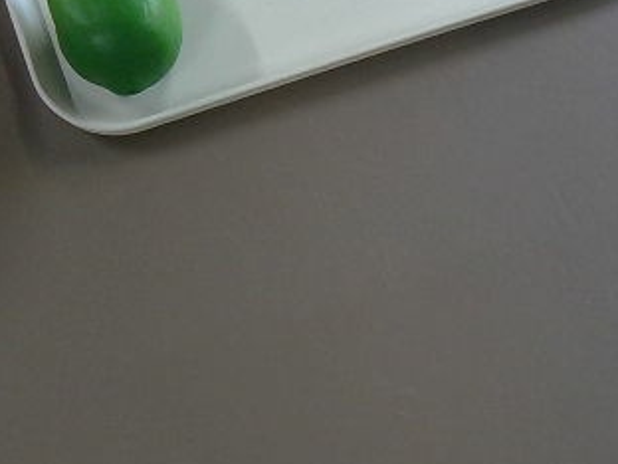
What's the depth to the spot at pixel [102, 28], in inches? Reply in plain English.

The spot at pixel [102, 28] lies at roughly 15 inches from the camera.

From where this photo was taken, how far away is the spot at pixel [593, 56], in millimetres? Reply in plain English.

Looking through the camera, the spot at pixel [593, 56] is about 417 millimetres away.

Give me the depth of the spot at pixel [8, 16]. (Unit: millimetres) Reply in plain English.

From where the picture was taken, the spot at pixel [8, 16] is about 422 millimetres away.

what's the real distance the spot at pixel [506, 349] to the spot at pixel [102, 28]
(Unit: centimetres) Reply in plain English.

In the real scene, the spot at pixel [506, 349] and the spot at pixel [102, 28] are separated by 21 centimetres, point to point.

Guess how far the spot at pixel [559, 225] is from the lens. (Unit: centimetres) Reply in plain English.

Along the camera's viewing axis, the spot at pixel [559, 225] is 39 centimetres out.

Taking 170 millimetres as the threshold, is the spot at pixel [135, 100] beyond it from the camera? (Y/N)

Y

